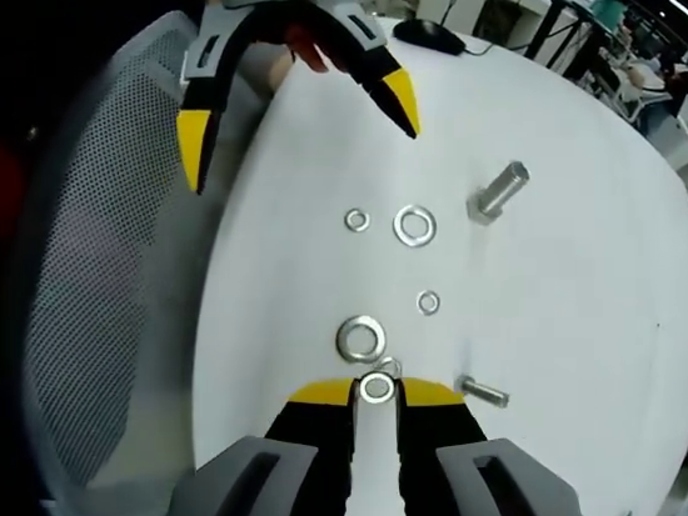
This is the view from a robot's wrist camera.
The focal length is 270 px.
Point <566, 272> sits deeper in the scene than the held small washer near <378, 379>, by 7.0cm.
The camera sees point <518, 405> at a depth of 16.3cm.
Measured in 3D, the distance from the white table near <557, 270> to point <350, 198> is 20.7cm.
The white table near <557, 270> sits 19.4cm from the camera.
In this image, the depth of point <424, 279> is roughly 19.4cm.
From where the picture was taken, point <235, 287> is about 19.5cm away.
